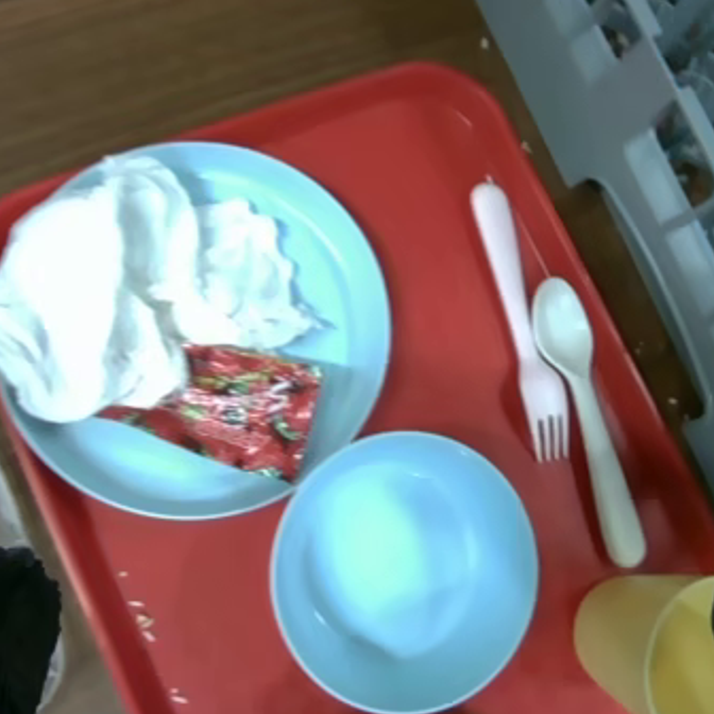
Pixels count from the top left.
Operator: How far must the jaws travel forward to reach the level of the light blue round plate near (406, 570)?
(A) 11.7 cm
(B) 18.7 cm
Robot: B
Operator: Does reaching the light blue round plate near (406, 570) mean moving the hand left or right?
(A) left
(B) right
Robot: B
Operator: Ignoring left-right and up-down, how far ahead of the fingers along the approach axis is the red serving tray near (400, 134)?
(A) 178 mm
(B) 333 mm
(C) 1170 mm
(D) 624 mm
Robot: B
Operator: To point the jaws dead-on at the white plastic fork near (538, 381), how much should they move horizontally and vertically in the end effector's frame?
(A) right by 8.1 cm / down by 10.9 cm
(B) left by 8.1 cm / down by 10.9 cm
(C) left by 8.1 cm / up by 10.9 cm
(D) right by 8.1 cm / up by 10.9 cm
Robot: A
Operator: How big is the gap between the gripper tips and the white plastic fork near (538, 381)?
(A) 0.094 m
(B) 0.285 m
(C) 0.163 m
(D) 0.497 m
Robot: B
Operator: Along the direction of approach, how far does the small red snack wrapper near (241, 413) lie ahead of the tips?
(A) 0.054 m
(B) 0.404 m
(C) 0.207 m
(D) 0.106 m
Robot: C
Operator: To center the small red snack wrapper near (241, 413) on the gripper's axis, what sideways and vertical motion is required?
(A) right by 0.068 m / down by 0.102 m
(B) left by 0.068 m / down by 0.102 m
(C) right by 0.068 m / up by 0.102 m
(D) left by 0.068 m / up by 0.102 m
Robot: B
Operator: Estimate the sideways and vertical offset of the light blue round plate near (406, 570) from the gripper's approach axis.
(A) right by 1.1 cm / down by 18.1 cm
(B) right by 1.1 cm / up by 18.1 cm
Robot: A
